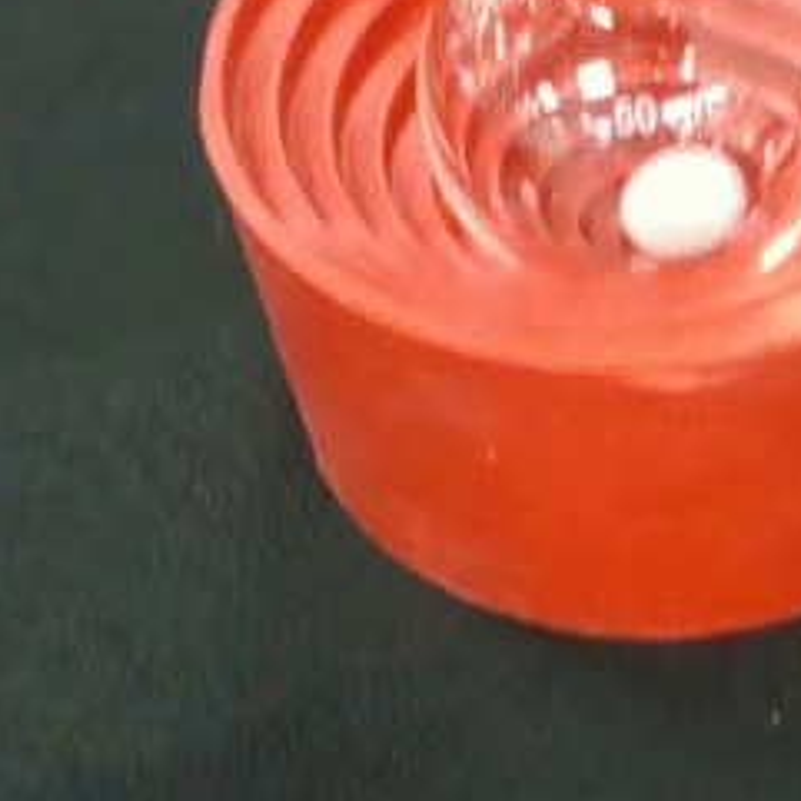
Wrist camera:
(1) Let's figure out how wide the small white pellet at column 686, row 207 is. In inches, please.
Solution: 0.5 in
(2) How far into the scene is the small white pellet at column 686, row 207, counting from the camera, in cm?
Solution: 20.5 cm
